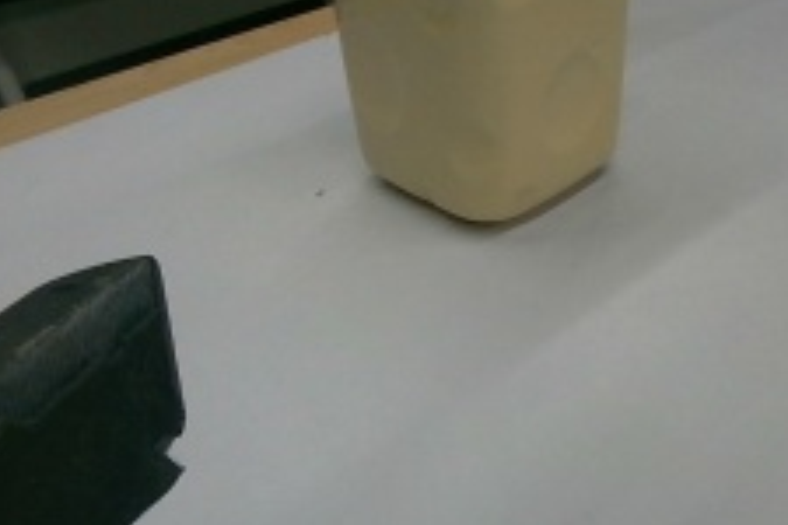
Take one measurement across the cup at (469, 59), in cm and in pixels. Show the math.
Physical span ≈ 9.9 cm
Edges: (344, 59), (625, 59)
Span in pixels = 625 − 344 = 281 px
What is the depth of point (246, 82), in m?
0.391
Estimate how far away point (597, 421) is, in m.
0.207
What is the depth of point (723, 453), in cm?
19.7
